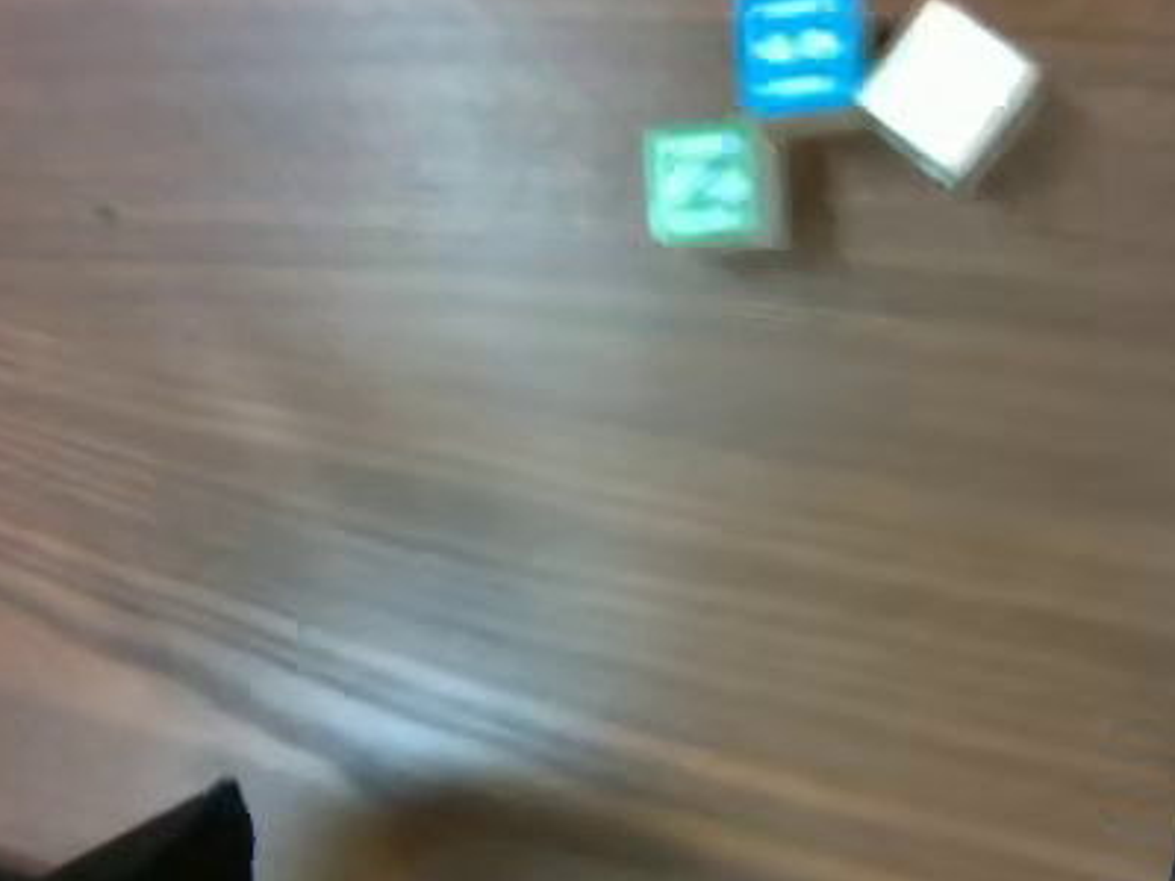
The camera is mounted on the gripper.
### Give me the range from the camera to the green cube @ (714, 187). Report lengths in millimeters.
Around 250 millimeters.

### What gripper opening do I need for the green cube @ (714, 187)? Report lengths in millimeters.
Something like 37 millimeters.

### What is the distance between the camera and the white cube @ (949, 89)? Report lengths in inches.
The camera is 9.1 inches from the white cube @ (949, 89).

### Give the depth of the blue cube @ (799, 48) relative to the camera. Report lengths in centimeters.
That's 23.9 centimeters.

